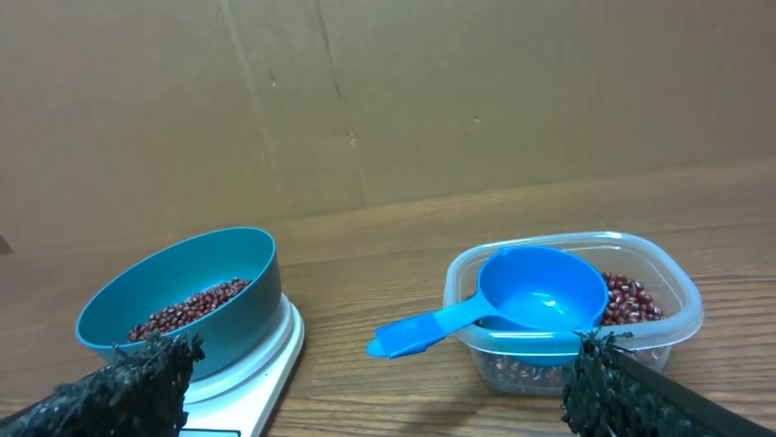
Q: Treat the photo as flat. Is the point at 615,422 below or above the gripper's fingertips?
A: In the photo, the point at 615,422 is below the gripper's fingertips.
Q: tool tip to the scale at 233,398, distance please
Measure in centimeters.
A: 27.2 centimeters in a straight line.
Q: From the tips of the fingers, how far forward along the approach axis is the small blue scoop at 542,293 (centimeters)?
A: 19.2 centimeters ahead.
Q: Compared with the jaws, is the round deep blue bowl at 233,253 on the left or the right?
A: My answer: left.
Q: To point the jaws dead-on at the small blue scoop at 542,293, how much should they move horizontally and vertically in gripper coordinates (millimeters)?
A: The gripper should go 127 millimeters right and 117 millimeters down.
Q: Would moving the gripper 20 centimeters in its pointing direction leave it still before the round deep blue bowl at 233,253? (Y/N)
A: Y
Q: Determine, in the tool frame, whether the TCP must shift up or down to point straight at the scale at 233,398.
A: In gripper coordinates, the vertical direction toward the scale at 233,398 is down.
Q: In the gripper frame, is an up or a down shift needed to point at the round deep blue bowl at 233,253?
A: Move down.
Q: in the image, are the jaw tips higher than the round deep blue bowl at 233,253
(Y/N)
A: N.
